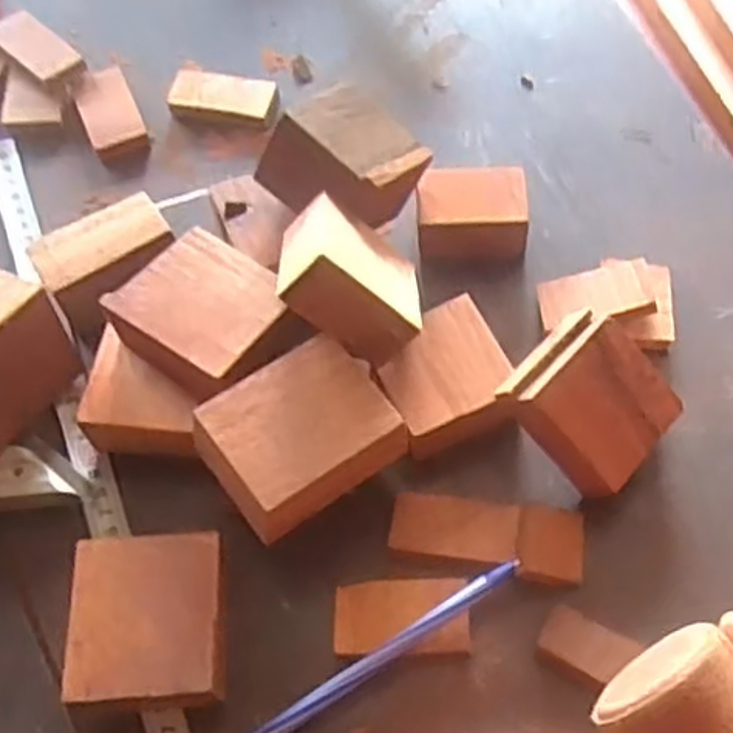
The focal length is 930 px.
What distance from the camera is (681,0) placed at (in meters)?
1.740

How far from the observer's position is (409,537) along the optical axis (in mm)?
395

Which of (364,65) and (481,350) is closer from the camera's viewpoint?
(481,350)

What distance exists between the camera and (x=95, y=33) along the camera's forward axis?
1.881 feet

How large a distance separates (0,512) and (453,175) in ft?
0.840

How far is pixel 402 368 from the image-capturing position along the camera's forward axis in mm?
415

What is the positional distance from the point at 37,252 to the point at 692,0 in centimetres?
160.9

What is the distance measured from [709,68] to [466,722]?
159.8 centimetres

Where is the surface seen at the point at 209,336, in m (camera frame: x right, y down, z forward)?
(-0.063, -0.012, 0.397)

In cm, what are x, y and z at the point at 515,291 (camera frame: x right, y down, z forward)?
(7.5, -3.7, 46.3)

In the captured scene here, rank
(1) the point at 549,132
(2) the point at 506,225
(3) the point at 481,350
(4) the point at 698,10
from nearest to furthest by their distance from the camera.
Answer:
1. (3) the point at 481,350
2. (2) the point at 506,225
3. (1) the point at 549,132
4. (4) the point at 698,10

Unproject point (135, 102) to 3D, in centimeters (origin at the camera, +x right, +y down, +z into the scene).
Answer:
(-12.3, -14.2, 54.4)

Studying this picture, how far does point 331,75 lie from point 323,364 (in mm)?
233

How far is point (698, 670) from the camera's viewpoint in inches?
10.40

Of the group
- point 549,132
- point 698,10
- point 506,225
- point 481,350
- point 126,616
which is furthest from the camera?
point 698,10

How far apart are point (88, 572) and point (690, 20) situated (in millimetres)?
1678

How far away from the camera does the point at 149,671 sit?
354mm

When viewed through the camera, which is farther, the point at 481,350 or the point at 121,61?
the point at 121,61

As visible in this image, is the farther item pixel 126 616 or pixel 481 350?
pixel 481 350

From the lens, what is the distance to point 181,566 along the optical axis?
1.229 feet

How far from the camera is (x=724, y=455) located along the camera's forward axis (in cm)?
40.7

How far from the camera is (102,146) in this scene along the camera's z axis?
1.715 feet

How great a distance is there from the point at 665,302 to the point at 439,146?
15.7 centimetres
